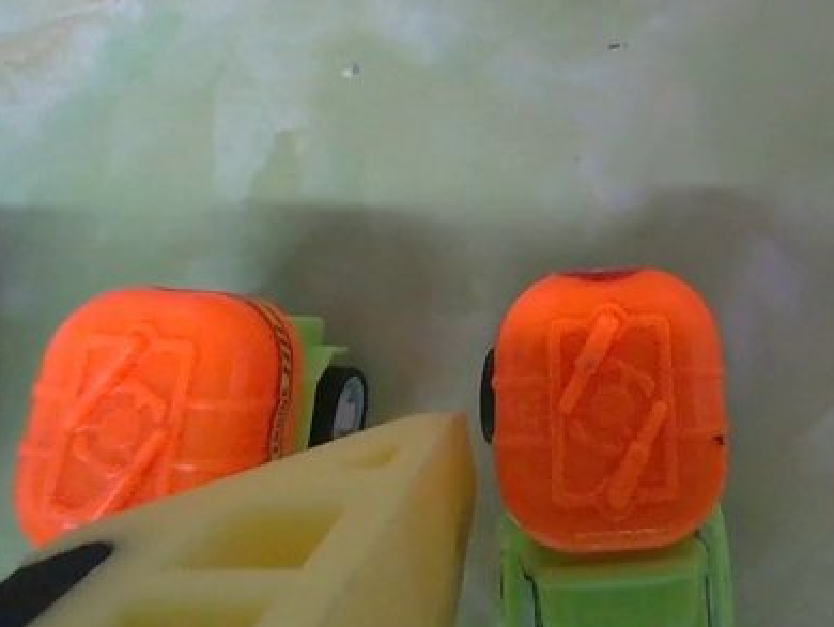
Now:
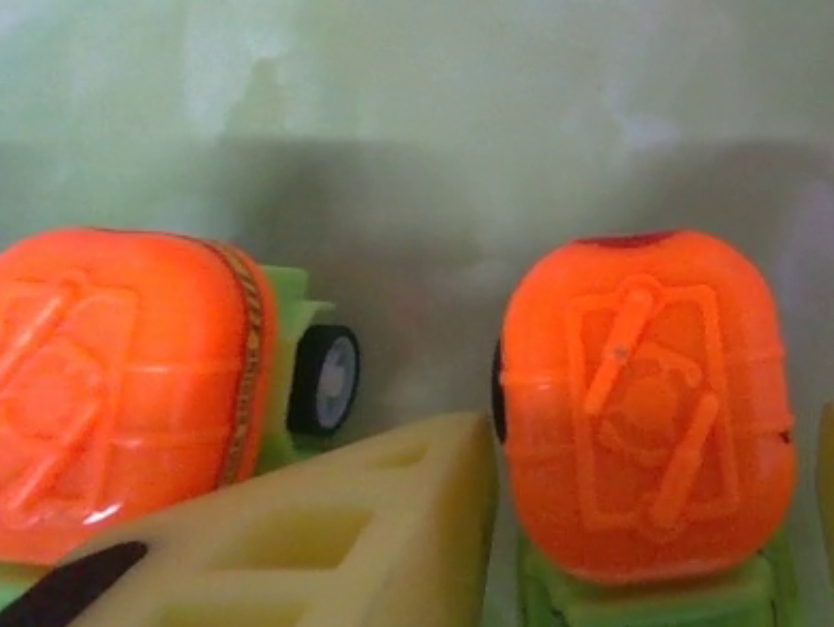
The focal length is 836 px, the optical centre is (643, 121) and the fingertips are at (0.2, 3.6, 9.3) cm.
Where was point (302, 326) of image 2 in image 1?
[322, 368]
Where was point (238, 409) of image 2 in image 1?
[272, 440]
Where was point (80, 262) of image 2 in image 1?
[146, 316]
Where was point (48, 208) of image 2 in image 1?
[92, 263]
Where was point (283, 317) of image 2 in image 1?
[307, 361]
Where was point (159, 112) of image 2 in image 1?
[191, 178]
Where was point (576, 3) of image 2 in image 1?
[558, 83]
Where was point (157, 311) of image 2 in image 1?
[209, 357]
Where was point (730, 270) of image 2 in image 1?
[682, 303]
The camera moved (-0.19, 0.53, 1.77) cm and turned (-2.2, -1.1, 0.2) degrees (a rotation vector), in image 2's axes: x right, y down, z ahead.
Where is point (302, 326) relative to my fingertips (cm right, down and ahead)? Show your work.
In image 1: (322, 368)
Lens distortion: small
Corrected for the turn = (322, 368) rotated by (2.2, 1.1, -0.2) degrees = (344, 333)
Parallax in x = 344 - 302 = 42 px
Pixels from centre = 344 - 643 = -299 px
Depth = (focal length × move right - pixels from centre × move ahead) / parallax = (836 × (-0.19) - (-299) × 1.77) / 42 = (-158.84 - (-529.23)) / 42 = 370.39 / 42 = 8.8 cm
Right of the camera = (x - centre x) × depth / focal length = (302 - 643) × 8.8 / 836 = -3.6 cm
Down from the camera = (y - centre y) × depth / focal length = (326 - 121) × 8.8 / 836 = 2.2 cm
From the fingertips = (right, down, depth) - fingertips = (-3.6, 2.2, 8.8) - (0.2, 3.6, 9.3) = (-3.8, -1.4, -0.5) cm
Between the fingers? maybe
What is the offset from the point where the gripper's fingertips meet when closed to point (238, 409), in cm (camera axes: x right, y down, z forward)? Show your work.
In image 1: (272, 440)
Lens distortion: small
Corrected for the turn = (272, 440) rotated by (2.2, 1.1, -0.2) degrees = (297, 403)
Parallax in x = 297 - 238 = 59 px
Pixels from centre = 297 - 643 = -346 px
Depth = (focal length × move right - pixels from centre × move ahead) / parallax = (836 × (-0.19) - (-346) × 1.77) / 59 = (-158.84 - (-612.42)) / 59 = 453.58 / 59 = 7.7 cm
Right of the camera = (x - centre x) × depth / focal length = (238 - 643) × 7.7 / 836 = -3.7 cm
Down from the camera = (y - centre y) × depth / focal length = (409 - 121) × 7.7 / 836 = 2.7 cm
From the fingertips = (right, down, depth) - fingertips = (-3.7, 2.7, 7.7) - (0.2, 3.6, 9.3) = (-3.9, -0.9, -1.6) cm
Between the fingers? maybe
